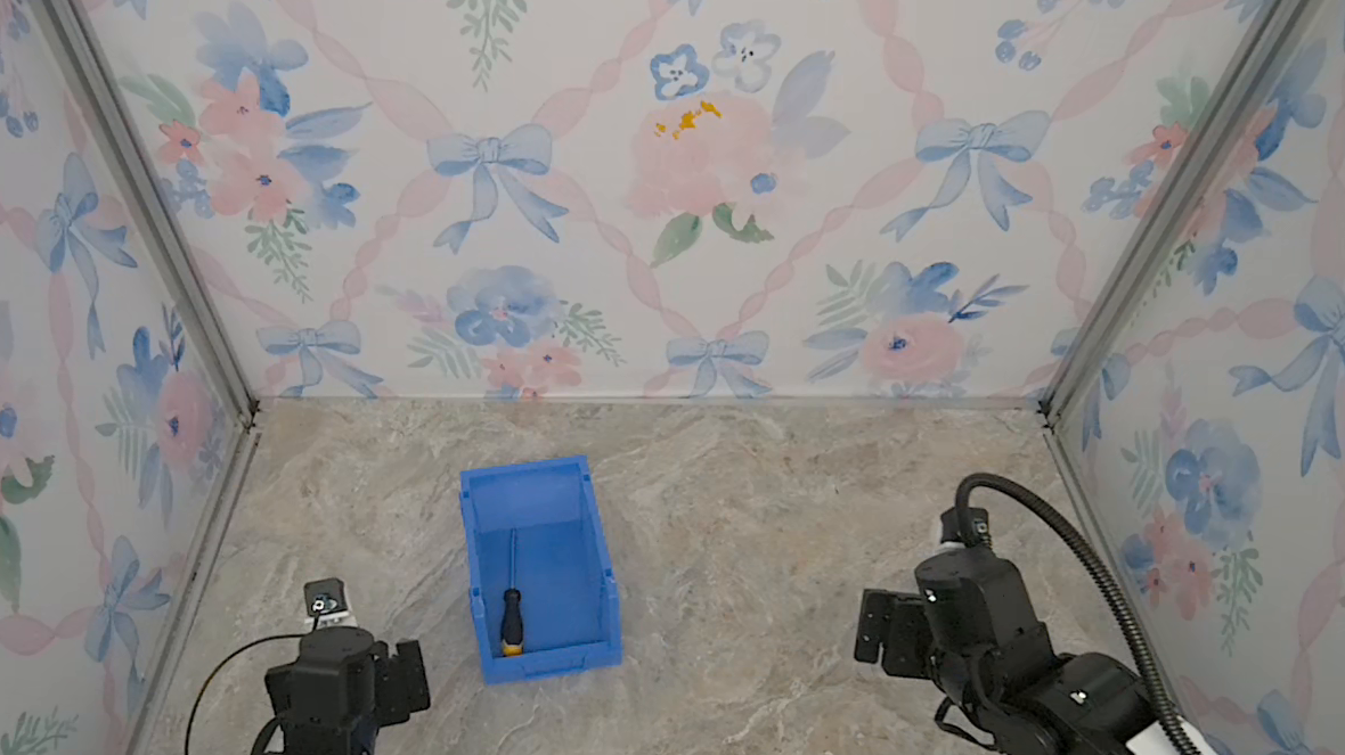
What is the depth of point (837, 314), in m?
1.147
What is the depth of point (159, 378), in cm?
105.9
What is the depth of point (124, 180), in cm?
94.8
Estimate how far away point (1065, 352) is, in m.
1.189
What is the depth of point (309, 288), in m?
1.112
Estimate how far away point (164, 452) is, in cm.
106.5
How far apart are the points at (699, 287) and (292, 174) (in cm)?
51.1
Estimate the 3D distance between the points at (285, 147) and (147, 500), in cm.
44.8
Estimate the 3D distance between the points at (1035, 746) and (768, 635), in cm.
46.8
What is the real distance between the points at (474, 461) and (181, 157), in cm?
49.4
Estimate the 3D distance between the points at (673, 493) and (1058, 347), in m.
0.582
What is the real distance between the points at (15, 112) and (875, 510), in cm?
103.0
